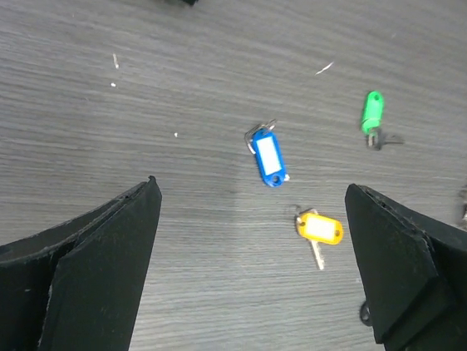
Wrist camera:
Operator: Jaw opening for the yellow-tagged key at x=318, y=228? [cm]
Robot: 2.2
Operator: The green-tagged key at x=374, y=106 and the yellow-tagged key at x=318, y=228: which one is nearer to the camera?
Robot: yellow-tagged key
